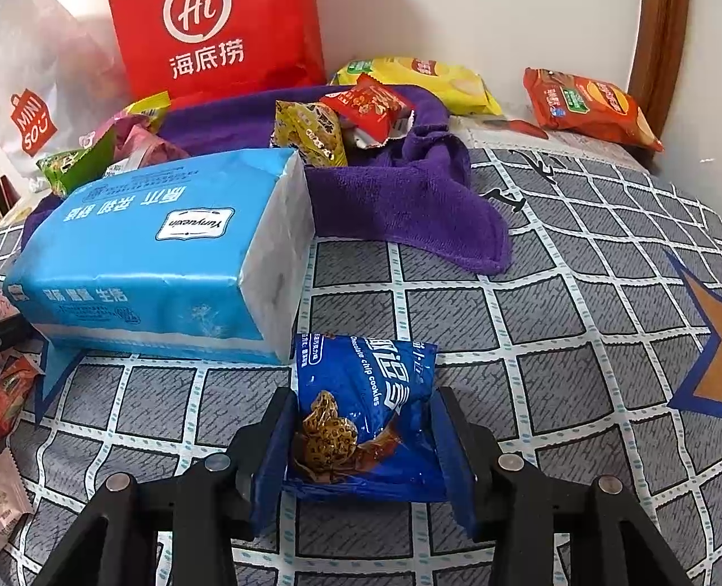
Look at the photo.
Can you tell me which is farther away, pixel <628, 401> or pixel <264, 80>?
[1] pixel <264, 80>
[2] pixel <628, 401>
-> [1]
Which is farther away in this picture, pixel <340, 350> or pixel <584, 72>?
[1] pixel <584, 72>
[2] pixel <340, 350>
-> [1]
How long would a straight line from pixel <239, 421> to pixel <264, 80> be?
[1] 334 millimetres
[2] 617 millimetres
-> [1]
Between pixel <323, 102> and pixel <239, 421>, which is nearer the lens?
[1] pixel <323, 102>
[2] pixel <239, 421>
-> [2]
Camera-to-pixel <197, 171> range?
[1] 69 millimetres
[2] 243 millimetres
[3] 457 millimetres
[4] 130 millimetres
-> [4]
